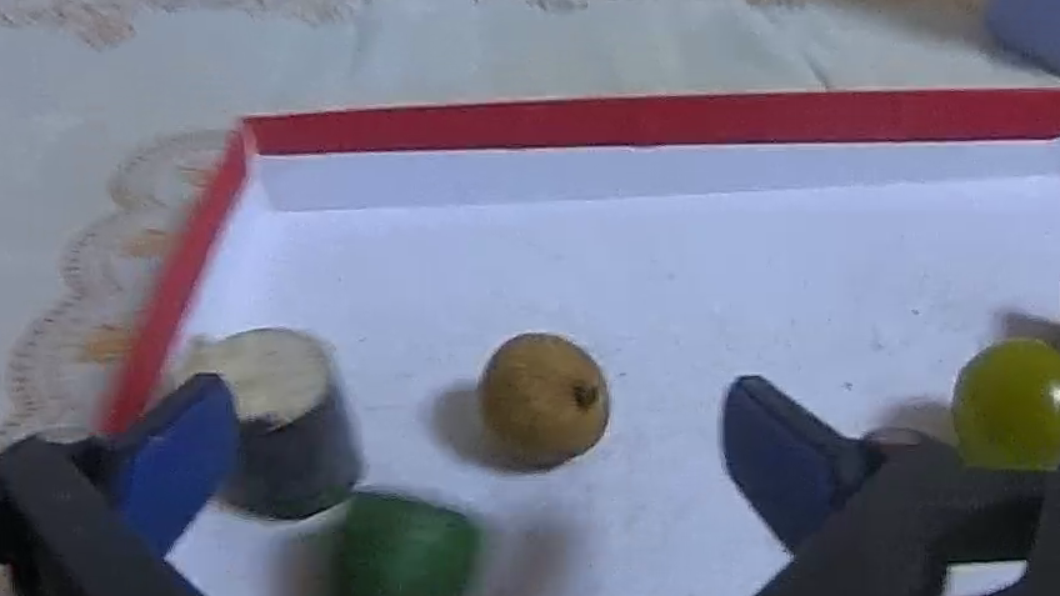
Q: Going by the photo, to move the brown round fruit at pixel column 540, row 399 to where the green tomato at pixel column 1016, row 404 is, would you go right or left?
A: right
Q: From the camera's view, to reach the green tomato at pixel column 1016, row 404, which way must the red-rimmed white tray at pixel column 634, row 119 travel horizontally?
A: right
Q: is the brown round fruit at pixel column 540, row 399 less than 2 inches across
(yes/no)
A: yes
